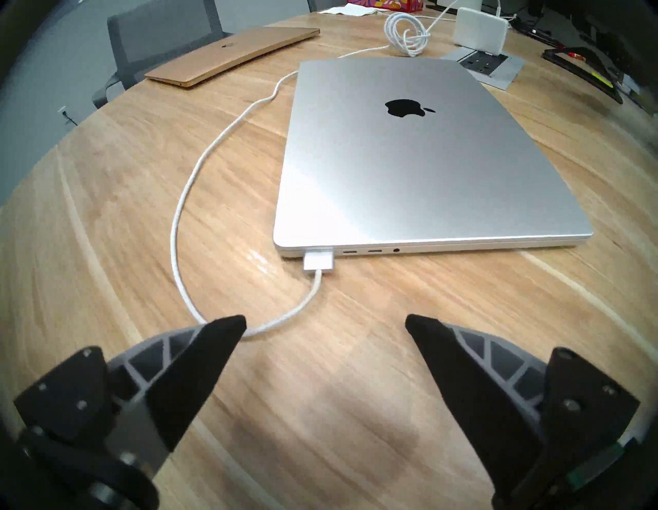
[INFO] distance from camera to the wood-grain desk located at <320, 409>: 11.3cm.
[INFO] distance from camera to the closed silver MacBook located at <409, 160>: 18.2cm.
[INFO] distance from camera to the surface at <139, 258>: 16.8cm.
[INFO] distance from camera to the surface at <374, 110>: 22.4cm.
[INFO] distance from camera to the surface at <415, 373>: 12.0cm.
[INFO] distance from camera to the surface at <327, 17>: 57.4cm.
